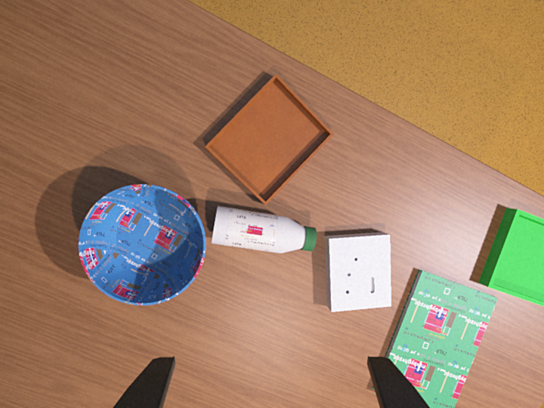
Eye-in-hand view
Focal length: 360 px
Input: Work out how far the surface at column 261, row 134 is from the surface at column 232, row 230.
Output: 0.127 m
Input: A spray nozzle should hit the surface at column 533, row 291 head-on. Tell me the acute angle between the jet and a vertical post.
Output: 0 deg
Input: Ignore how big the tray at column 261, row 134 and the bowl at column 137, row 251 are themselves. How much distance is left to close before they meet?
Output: 0.063 m
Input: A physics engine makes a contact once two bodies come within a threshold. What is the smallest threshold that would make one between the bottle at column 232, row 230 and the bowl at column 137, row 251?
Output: 0.008 m
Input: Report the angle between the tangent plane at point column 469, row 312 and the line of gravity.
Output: 90 deg
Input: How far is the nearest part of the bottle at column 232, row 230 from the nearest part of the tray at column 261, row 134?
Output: 0.010 m
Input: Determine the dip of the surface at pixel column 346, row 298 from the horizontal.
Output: 0 deg
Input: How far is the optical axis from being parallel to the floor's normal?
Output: 9 deg
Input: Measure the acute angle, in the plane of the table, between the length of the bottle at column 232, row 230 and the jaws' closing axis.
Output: 10 deg
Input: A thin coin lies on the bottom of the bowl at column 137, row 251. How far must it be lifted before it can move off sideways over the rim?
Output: 0.052 m
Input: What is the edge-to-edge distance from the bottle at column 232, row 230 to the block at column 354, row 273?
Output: 0.021 m
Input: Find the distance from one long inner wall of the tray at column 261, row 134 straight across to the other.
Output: 0.095 m
